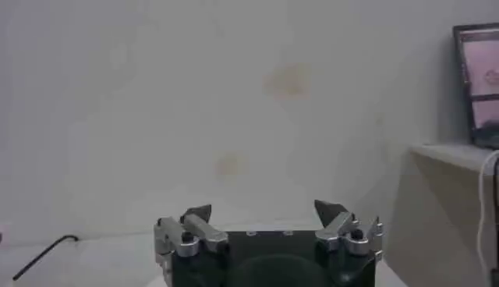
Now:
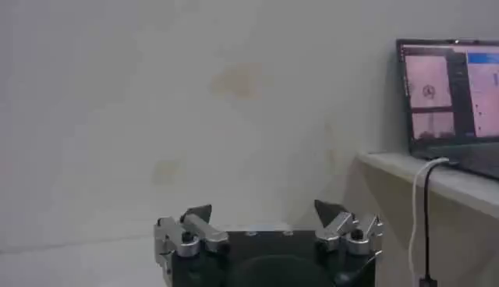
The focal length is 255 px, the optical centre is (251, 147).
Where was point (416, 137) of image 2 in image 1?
[478, 126]
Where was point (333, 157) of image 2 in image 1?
[386, 150]
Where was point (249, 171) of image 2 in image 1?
[304, 166]
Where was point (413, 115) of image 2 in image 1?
[474, 103]
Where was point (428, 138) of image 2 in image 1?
[492, 126]
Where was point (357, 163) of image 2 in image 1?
[412, 155]
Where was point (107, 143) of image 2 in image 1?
[177, 144]
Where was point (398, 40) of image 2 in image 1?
[455, 27]
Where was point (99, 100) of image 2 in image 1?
[169, 106]
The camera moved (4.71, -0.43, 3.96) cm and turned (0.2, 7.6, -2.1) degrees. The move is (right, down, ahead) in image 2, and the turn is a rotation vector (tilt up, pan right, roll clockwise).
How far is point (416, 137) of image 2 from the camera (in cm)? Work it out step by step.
In image 1: (478, 126)
Lens distortion: small
With the camera's turn undone = (478, 126) rotated by (-0.2, -7.6, 2.1) degrees = (424, 136)
Shift in x = 424 - 416 = 8 px, too small to triangulate
Depth ≈ 57.4 cm
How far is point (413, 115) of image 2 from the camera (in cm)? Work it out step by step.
In image 1: (474, 103)
Lens distortion: small
With the camera's turn undone = (474, 103) rotated by (-0.2, -7.6, 2.1) degrees = (421, 115)
Shift in x = 421 - 413 = 8 px, too small to triangulate
Depth ≈ 57.7 cm
